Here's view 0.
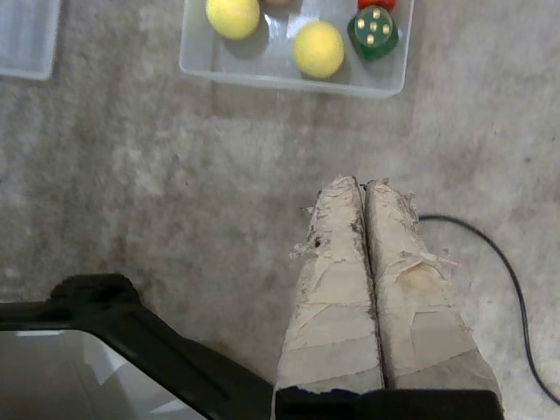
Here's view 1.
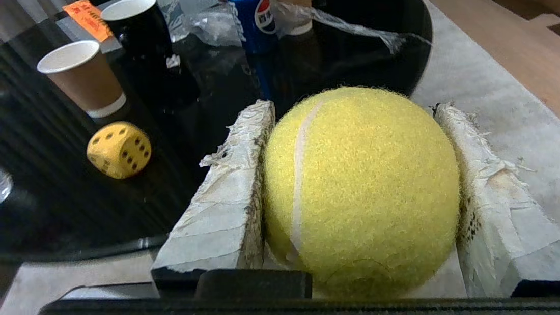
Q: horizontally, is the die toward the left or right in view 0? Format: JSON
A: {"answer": "right"}
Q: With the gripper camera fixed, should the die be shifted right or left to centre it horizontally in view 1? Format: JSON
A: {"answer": "right"}
